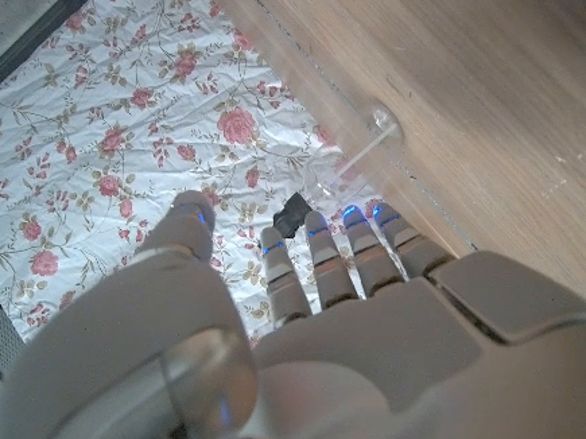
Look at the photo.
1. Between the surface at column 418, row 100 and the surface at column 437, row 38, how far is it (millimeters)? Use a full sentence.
Taking depth into account, the surface at column 437, row 38 and the surface at column 418, row 100 are 67 millimeters apart.
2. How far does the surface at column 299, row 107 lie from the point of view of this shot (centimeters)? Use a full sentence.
The camera sees the surface at column 299, row 107 at a depth of 69.2 centimeters.
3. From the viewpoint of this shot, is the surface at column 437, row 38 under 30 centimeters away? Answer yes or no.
Yes
